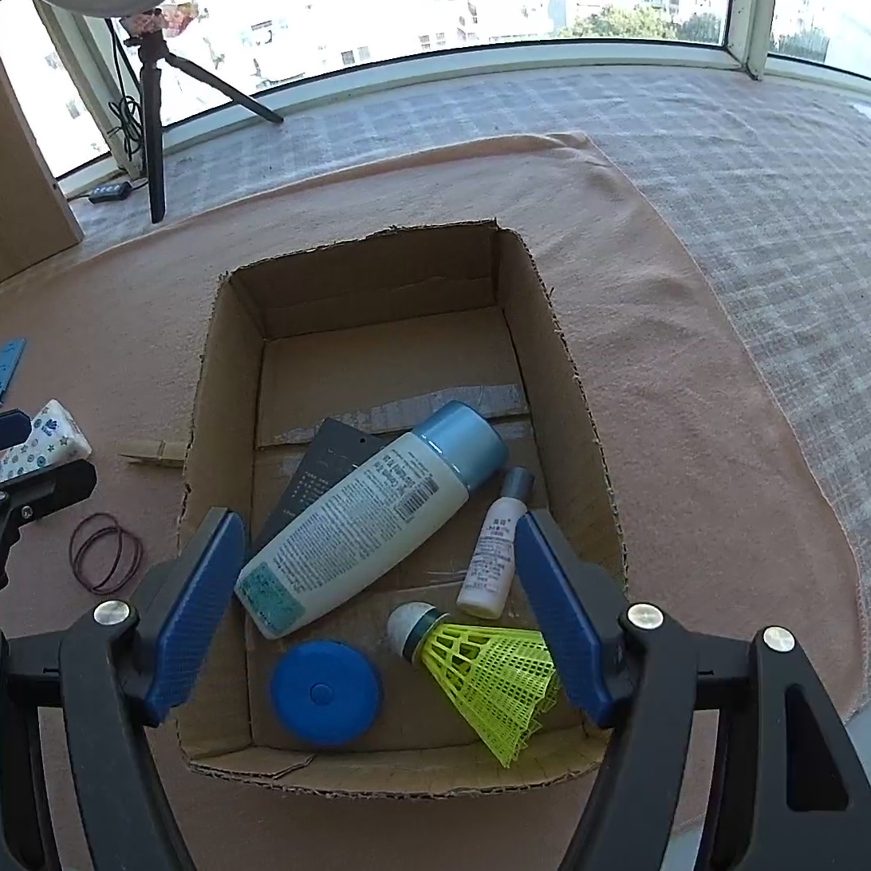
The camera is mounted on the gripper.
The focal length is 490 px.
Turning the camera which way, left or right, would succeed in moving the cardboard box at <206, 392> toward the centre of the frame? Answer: Left
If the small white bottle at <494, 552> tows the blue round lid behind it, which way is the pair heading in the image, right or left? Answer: Right
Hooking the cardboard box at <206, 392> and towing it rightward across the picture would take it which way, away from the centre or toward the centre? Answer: Toward the centre
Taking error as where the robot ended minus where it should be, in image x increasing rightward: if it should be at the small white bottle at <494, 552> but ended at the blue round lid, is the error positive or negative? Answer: Negative
